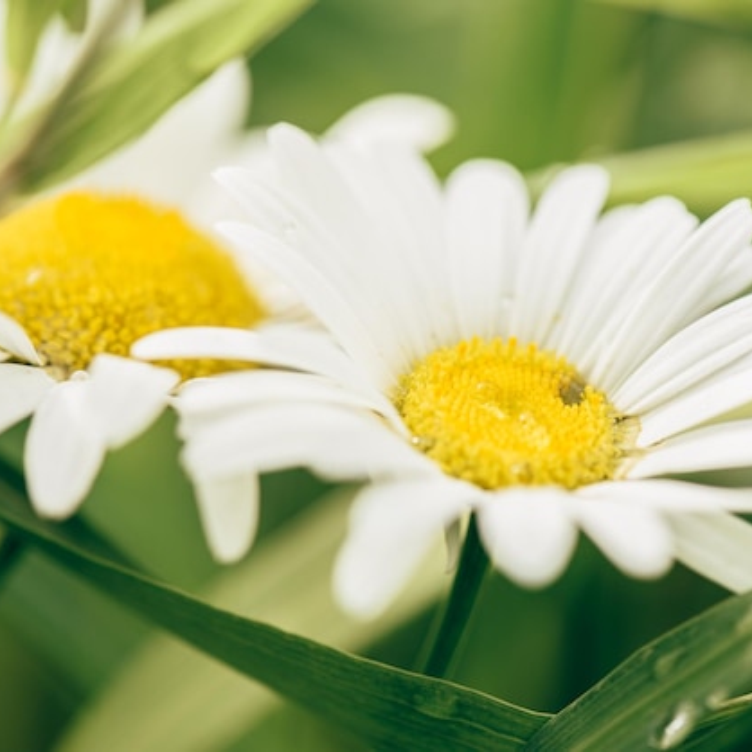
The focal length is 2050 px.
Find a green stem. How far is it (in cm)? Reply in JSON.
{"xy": [456, 607], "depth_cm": 12.3}
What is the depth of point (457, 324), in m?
0.148
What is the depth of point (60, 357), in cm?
13.7
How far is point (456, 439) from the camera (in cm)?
12.7
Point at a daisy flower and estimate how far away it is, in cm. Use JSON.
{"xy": [504, 369], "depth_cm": 14.0}
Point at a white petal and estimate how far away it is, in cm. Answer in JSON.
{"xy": [301, 443], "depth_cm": 11.1}
